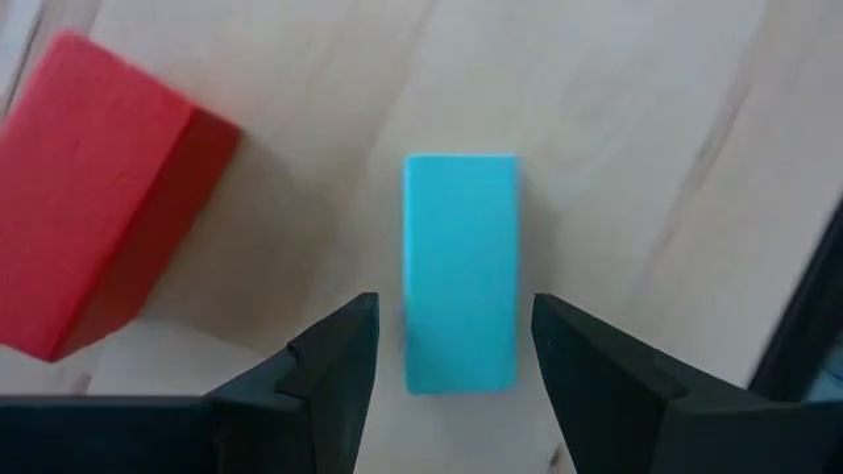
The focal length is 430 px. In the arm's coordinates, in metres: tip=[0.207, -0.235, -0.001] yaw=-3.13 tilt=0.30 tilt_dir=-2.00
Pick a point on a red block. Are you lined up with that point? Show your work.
Red block: pixel (115, 152)
Spot straight below the gripper: (463, 315)
Gap right in the picture: about -0.073 m
Gap up in the picture: about 0.039 m
Picture right, in the arm's axes = (cos(yaw), sin(yaw)) = (cos(-3.13), sin(-3.13)) = (-1.000, -0.012)
Picture up, in the arm's axes = (-sin(yaw), cos(yaw)) = (0.012, -1.000)
Move = gap right * picture right + gap up * picture up = -0.073 * (-1.000, -0.012) + 0.039 * (0.012, -1.000) = (0.073, -0.038) m
Goal = tip + move = (0.207, -0.235) + (0.073, -0.038) = (0.280, -0.273) m
Length of the move = sqrt(0.073^2 + (-0.038)^2) = 0.082 m
Lined up (within 0.02 m)? 0.082 >= 0.02, so no
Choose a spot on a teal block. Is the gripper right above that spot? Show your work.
Teal block: pixel (461, 188)
Spot straight below the gripper: (463, 315)
Gap right in the picture: about -0.002 m
Gap up in the picture: about 0.032 m
Picture right, in the arm's axes = (cos(yaw), sin(yaw)) = (cos(-3.13), sin(-3.13)) = (-1.000, -0.012)
Picture up, in the arm's axes = (-sin(yaw), cos(yaw)) = (0.012, -1.000)
Move = gap right * picture right + gap up * picture up = -0.002 * (-1.000, -0.012) + 0.032 * (0.012, -1.000) = (0.002, -0.032) m
Goal = tip + move = (0.207, -0.235) + (0.002, -0.032) = (0.209, -0.267) m
Length of the move = sqrt(0.002^2 + (-0.032)^2) = 0.032 m
Lined up (within 0.02 m)? 0.032 >= 0.02, so no
